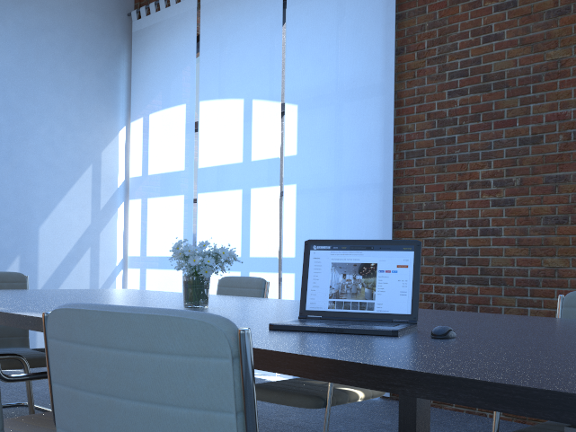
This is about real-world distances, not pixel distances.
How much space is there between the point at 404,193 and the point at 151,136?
347 cm

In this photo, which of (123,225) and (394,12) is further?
(123,225)

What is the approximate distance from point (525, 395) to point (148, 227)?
24.1 ft

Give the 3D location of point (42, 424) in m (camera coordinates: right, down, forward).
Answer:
(-0.90, 0.76, 2.86)

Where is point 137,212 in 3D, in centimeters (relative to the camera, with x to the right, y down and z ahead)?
(-163, -4, 862)

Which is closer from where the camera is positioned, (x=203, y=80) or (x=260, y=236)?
(x=260, y=236)

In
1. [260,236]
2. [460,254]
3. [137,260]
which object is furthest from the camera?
[137,260]

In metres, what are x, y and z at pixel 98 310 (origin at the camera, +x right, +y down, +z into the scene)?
(-0.36, 0.18, 1.48)

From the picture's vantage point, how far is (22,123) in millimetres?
8059

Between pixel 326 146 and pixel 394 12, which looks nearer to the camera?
pixel 394 12

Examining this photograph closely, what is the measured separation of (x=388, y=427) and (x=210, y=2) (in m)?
4.65

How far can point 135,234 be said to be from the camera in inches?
340

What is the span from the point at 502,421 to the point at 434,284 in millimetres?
1069

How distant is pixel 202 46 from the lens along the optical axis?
7.88 meters

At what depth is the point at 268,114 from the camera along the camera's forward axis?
709 cm

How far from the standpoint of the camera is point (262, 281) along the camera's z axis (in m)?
4.97

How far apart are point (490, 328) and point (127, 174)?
6.78 m

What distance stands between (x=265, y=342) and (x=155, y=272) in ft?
21.3

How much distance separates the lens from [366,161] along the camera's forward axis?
20.4ft

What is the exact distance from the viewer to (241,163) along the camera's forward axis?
7.34 m

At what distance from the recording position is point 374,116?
617cm

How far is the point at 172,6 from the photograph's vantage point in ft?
27.2

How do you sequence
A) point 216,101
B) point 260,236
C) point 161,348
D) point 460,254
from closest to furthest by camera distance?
1. point 161,348
2. point 460,254
3. point 260,236
4. point 216,101
